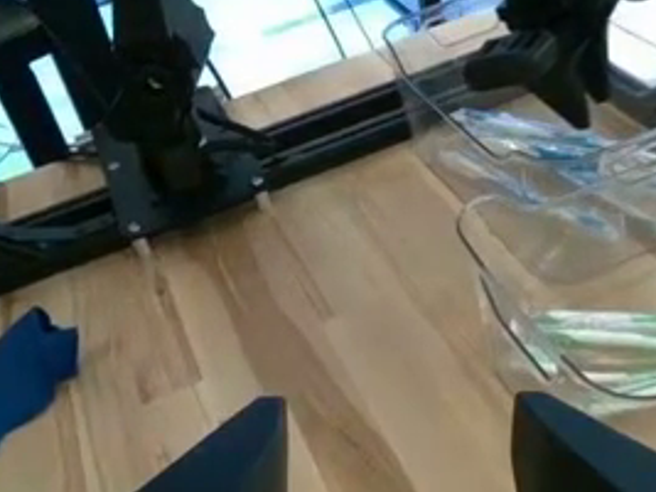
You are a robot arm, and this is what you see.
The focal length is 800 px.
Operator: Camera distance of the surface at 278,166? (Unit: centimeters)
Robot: ~69.1 centimeters
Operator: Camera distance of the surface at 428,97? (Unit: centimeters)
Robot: ~71.5 centimeters
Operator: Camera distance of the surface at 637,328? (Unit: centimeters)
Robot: ~47.3 centimeters
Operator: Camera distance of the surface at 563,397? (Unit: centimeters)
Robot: ~45.6 centimeters
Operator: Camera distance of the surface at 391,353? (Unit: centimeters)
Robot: ~51.5 centimeters
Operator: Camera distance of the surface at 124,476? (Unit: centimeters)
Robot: ~47.9 centimeters
